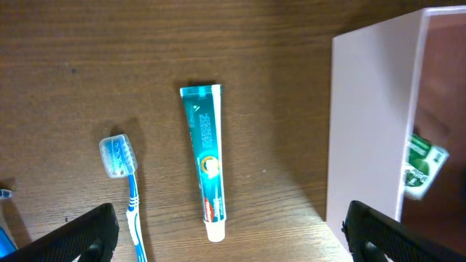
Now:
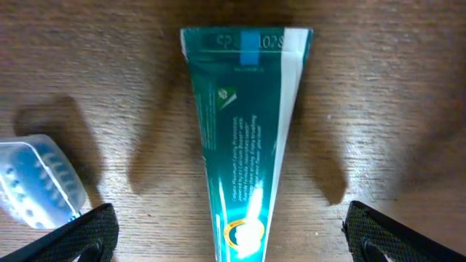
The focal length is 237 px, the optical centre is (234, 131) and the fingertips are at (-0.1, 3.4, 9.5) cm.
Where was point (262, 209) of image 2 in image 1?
[215, 151]
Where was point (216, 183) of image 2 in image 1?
[195, 141]
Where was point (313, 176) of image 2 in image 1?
[237, 142]
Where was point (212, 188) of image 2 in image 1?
[194, 144]
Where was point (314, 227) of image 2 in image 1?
[246, 172]
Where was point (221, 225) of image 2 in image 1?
[199, 161]
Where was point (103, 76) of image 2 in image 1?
[150, 108]
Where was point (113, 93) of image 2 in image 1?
[153, 114]
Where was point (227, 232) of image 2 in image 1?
[202, 164]
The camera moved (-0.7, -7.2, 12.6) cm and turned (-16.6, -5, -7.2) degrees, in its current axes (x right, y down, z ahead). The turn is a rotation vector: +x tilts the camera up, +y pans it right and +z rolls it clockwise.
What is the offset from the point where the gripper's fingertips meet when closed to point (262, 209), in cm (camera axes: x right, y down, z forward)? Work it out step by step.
In image 1: (215, 151)
Lens distortion: small
Without the rotation = (215, 151) rotated by (16.6, 5, 7.2) degrees = (238, 80)
Parallax in y = 80 − 209 = -129 px
Pixels from centre = 80 − 131 = -51 px
Depth = (focal length × move down − pixels from centre × move ahead) ÷ parallax = (237 × (-7.2) − (-51) × 12.6) ÷ (-129) = (-1706.4 − (-642.6)) ÷ (-129) = -1063.8 ÷ (-129) = 8.2 cm
Right of the camera = (x − centre x) × depth ÷ focal length = (262 − 234) × 8.2 ÷ 237 = 1.0 cm
Down from the camera = (y − centre y) × depth ÷ focal length = (209 − 131) × 8.2 ÷ 237 = 2.7 cm
From the fingertips = (right, down, depth) − fingertips = (1.0, 2.7, 8.2) − (-0.1, 3.4, 9.5) = (1.1, -0.7, -1.3) cm
Would the fingertips close on that exact spot? maybe
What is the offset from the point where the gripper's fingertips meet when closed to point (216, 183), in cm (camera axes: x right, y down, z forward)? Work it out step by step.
In image 1: (195, 141)
Lens distortion: small
Without the rotation = (195, 141) rotated by (16.6, 5, 7.2) degrees = (219, 68)
Parallax in y = 68 − 183 = -115 px
Pixels from centre = 68 − 131 = -63 px
Depth = (focal length × move down − pixels from centre × move ahead) ÷ parallax = (237 × (-7.2) − (-63) × 12.6) ÷ (-115) = (-1706.4 − (-793.8)) ÷ (-115) = -912.6 ÷ (-115) = 7.9 cm
Right of the camera = (x − centre x) × depth ÷ focal length = (216 − 234) × 7.9 ÷ 237 = -0.6 cm
Down from the camera = (y − centre y) × depth ÷ focal length = (183 − 131) × 7.9 ÷ 237 = 1.7 cm
From the fingertips = (right, down, depth) − fingertips = (-0.6, 1.7, 7.9) − (-0.1, 3.4, 9.5) = (-0.5, -1.7, -1.6) cm
Would the fingertips close on that exact spot? no
